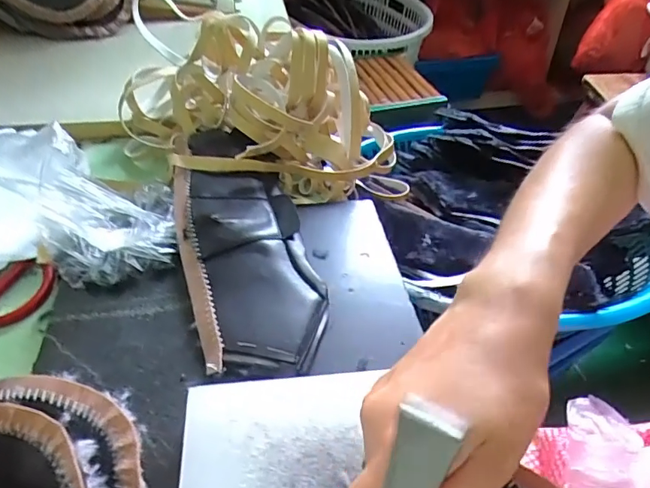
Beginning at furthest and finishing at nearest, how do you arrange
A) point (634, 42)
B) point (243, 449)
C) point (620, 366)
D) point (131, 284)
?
point (634, 42), point (620, 366), point (131, 284), point (243, 449)

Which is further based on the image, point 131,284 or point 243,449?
point 131,284

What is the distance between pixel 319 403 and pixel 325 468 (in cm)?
4.3

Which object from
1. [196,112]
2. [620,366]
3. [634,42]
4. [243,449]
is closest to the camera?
[243,449]

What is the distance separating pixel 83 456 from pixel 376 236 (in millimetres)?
306

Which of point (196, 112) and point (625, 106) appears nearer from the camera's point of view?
point (625, 106)

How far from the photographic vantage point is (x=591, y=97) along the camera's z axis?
4.807 feet

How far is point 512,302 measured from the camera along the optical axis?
0.728 feet

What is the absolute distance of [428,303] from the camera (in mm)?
550

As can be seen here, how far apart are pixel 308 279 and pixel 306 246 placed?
0.146 ft

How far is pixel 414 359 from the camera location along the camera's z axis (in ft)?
0.74

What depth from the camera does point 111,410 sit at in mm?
309

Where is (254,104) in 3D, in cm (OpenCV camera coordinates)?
(-7.2, -14.2, 50.1)

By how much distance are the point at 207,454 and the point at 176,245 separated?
0.21m

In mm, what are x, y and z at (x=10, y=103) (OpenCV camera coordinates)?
(-584, -261, 920)

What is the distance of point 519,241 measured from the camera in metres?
0.26

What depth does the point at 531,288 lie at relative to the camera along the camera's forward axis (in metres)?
0.22

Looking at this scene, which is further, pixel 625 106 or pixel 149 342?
pixel 149 342

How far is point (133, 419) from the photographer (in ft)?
1.07

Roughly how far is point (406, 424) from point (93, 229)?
0.34 meters

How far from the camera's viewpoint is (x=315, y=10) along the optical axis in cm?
150.6

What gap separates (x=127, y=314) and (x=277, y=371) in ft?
0.46

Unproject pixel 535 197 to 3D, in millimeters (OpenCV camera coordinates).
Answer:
(128, -28, 288)
